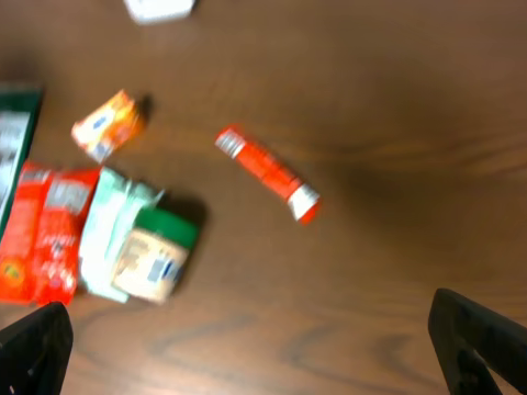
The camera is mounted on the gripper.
The physical length of the red stick packet located at (36, 269) comes to roughly 14.6 cm.
The red stick packet located at (36, 269) lies at roughly 37.5 cm from the camera.
